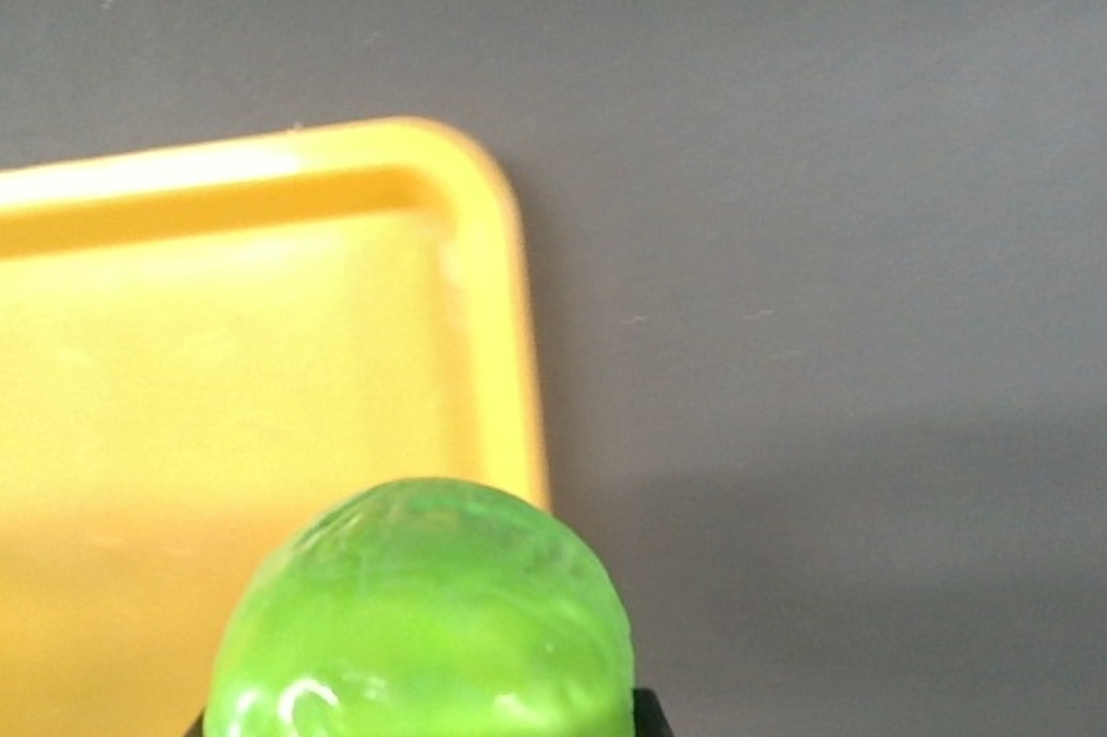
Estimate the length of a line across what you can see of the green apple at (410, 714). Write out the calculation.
Actual span ≈ 6.5 cm
Opposite edges: (205, 714), (632, 714)
Span in pixels = 632 - 205 = 427 px
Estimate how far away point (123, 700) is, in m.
0.316
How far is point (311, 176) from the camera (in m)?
0.260
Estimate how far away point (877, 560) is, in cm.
29.4
